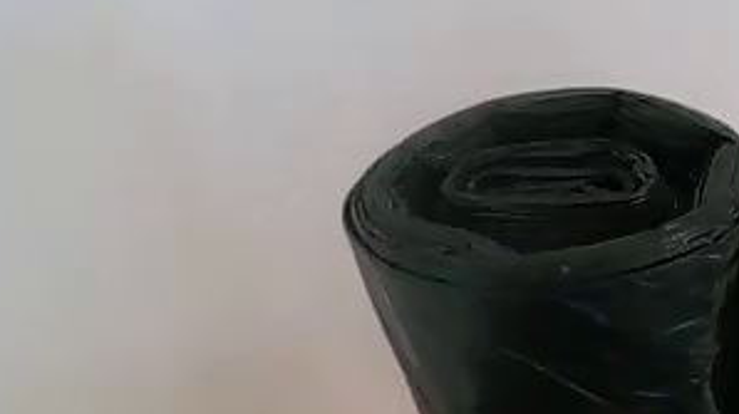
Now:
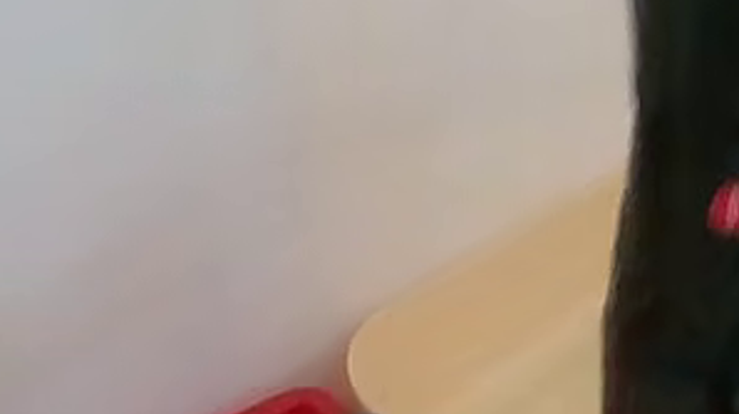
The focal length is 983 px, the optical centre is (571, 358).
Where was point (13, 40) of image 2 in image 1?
[701, 59]
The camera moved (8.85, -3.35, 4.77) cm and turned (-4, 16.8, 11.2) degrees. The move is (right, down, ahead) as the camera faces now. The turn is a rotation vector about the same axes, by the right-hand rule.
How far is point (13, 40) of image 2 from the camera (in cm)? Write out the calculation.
Match in image 1: (701, 59)
Lens distortion: too large to triangulate
Depth ≈ 29.1 cm
